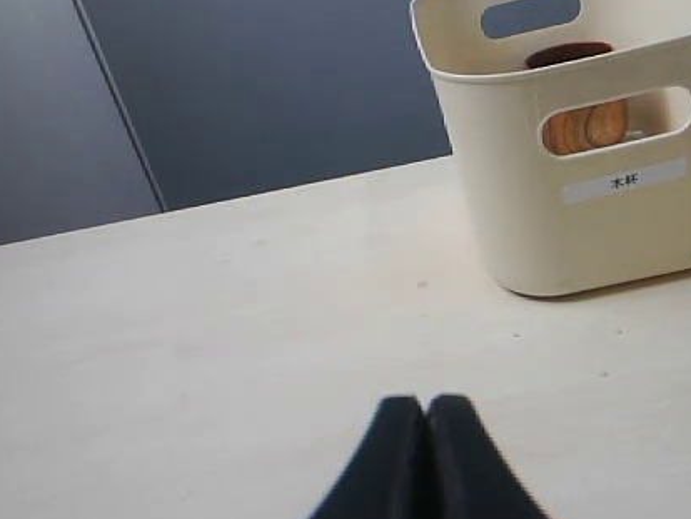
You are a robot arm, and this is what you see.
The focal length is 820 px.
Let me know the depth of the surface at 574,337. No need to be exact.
Around 464 mm
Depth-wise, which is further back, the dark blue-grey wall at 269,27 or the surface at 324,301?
The dark blue-grey wall at 269,27
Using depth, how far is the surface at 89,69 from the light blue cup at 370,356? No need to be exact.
I can't find the light blue cup in this picture.
